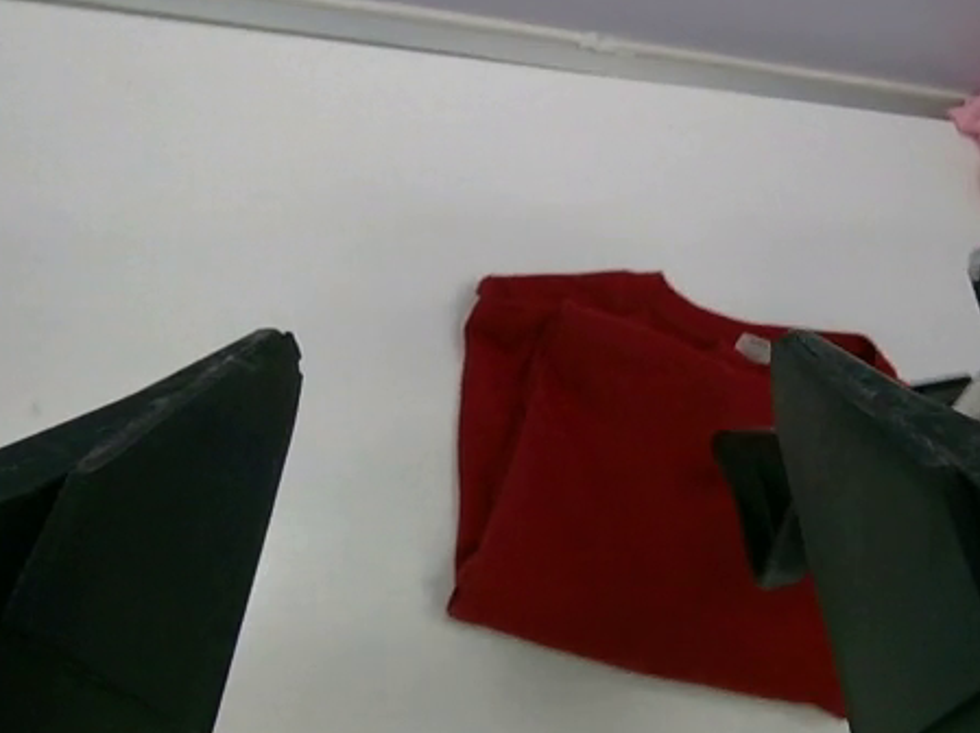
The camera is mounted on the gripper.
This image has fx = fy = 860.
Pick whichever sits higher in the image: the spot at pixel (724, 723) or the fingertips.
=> the fingertips
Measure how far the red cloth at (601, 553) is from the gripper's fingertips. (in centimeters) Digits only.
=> 33.4
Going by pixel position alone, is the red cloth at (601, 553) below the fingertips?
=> yes
